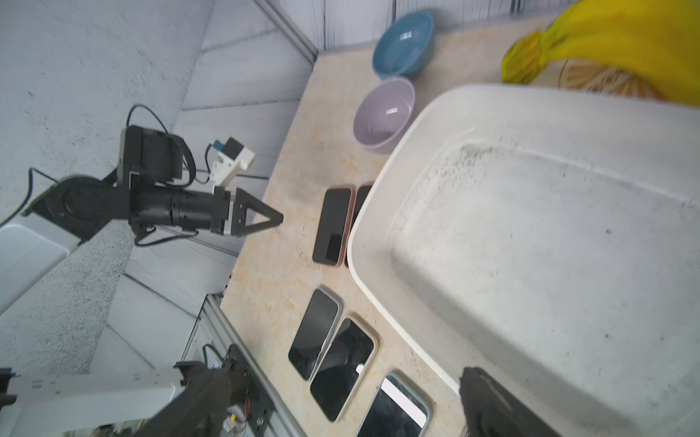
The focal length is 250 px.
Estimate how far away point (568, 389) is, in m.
0.24
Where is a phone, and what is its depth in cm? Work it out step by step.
Location: (322, 316)
Edge pixels: (297, 371), (331, 294)
Span in the image = sqrt((331 - 297)^2 + (371 - 294)^2) = 84 px
Actual span: about 15.0 cm
Distance from the camera = focal length * actual span / span in the image = 250 * 15.0 / 84 = 44.6 cm
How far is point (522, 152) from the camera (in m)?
0.31
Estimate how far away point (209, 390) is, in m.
0.08
